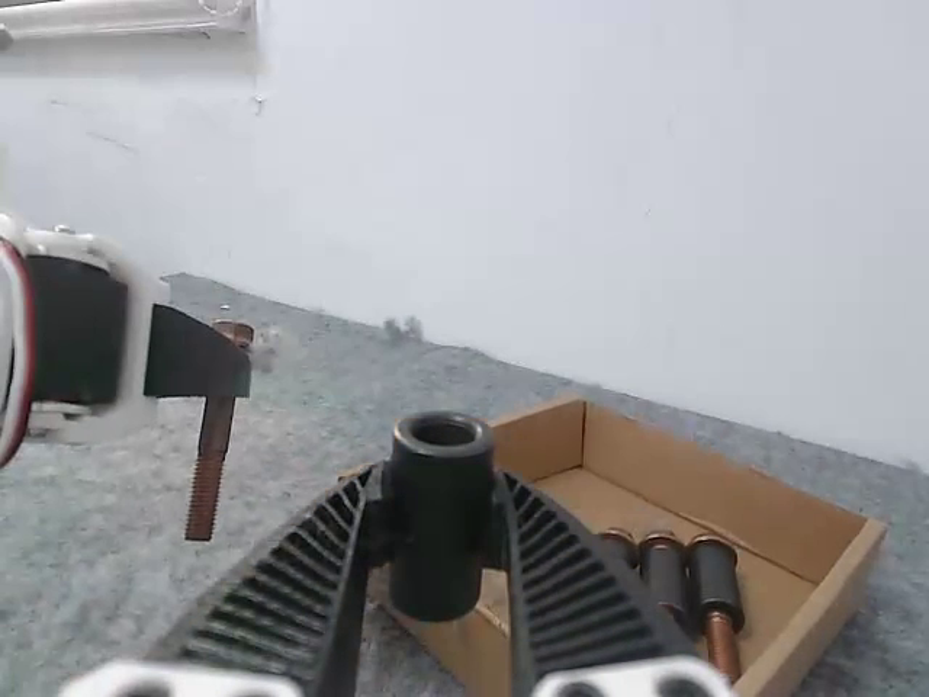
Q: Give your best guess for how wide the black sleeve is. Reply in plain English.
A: The black sleeve is roughly 2 cm across.
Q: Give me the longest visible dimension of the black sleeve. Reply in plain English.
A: In real life, the black sleeve is about 4 cm long.
